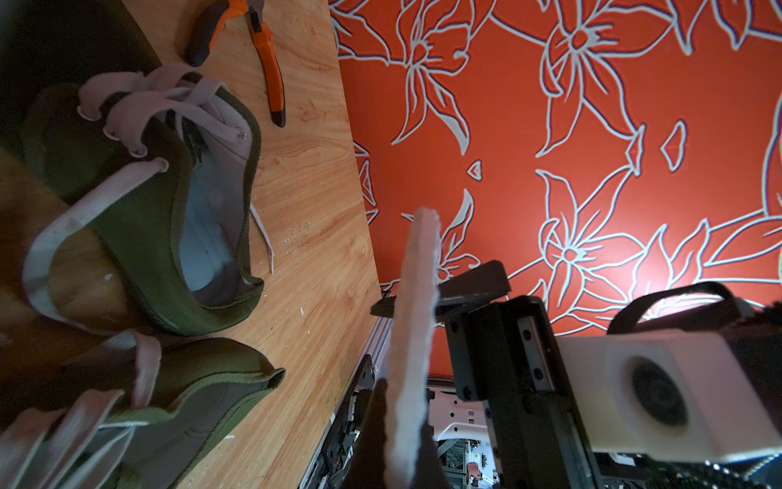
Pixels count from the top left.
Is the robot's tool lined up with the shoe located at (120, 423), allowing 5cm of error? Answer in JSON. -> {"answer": false}
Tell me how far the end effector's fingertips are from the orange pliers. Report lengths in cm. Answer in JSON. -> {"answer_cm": 31.0}
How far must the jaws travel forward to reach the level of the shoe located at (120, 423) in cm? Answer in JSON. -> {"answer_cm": 0.6}
